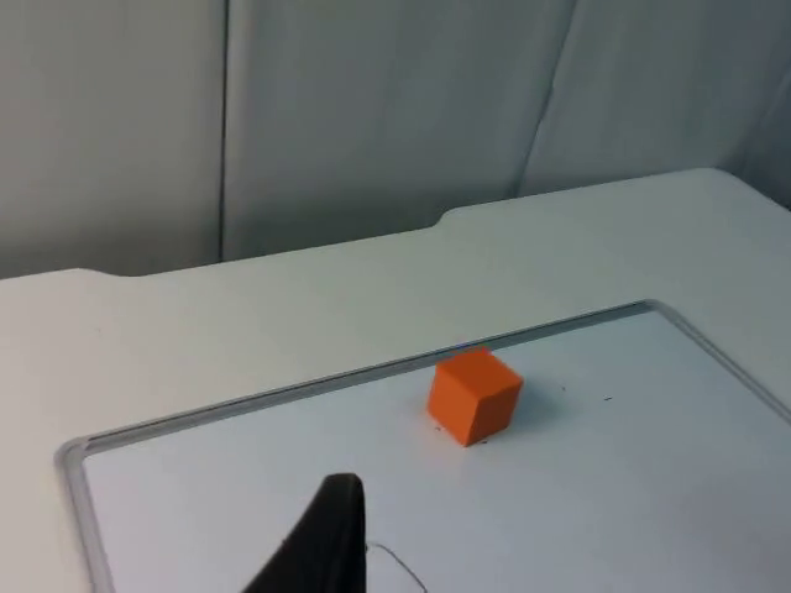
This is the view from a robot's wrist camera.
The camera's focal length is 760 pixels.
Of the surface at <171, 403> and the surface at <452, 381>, the surface at <452, 381> is higher.
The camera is 0.432 m above the table.
